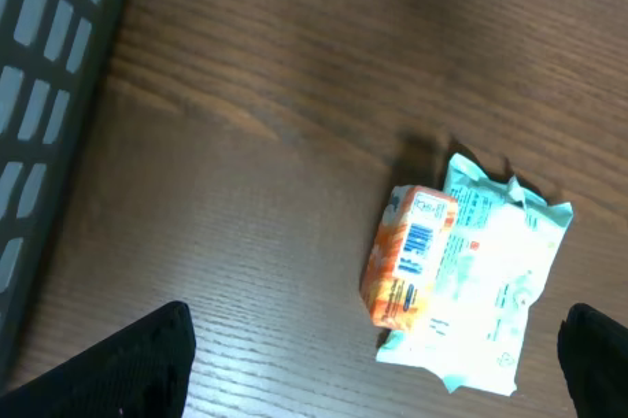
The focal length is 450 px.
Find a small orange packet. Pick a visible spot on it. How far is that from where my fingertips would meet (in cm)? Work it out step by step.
Where the fingertips would meet: at (369, 329), depth ≈ 9.5 cm
Small orange packet: at (420, 214), depth ≈ 23.1 cm
Forward = object depth - fingertip depth = 23.1 - 9.5 = 13.6 cm
Right of the fingertips ≈ 2.5 cm
Down from the fingertips ≈ -1.2 cm
Distance = √(forward² + right² + down²) = √(13.6² + 2.5² + (-1.2)²) = 13.9 cm
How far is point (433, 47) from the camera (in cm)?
29.1
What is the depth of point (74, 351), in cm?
25.4
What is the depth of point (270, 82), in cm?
27.6
